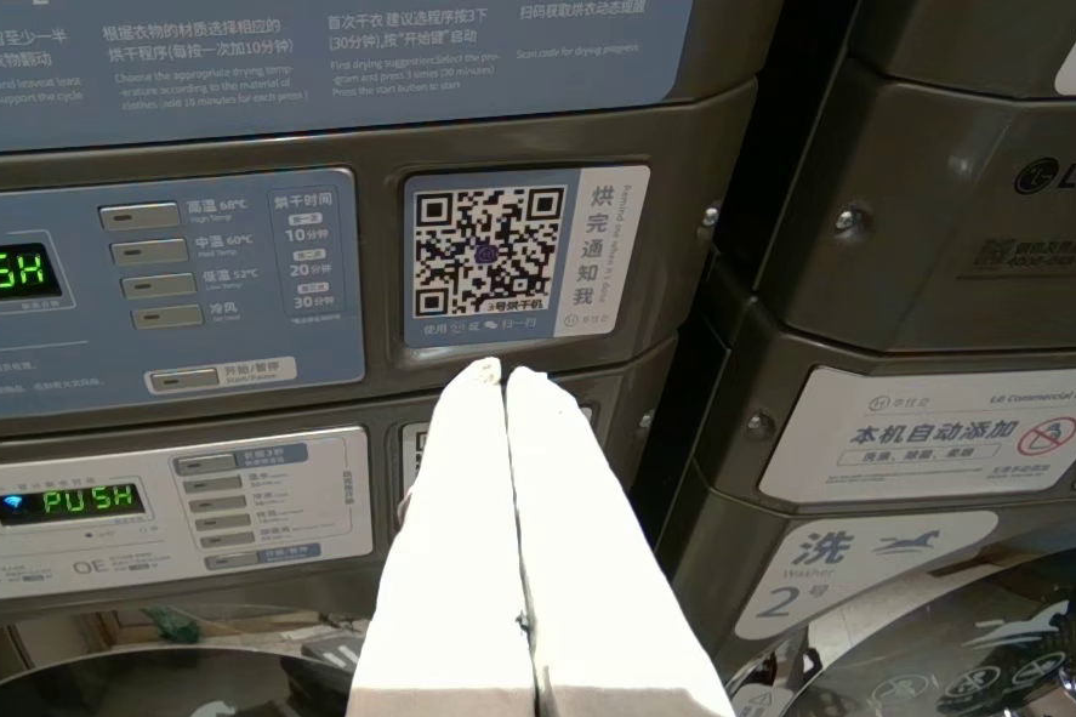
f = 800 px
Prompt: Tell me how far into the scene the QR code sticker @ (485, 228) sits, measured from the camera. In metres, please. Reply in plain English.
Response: The QR code sticker @ (485, 228) appears at a camera distance of 0.329 metres.

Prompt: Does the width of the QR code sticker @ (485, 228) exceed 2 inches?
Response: Yes.

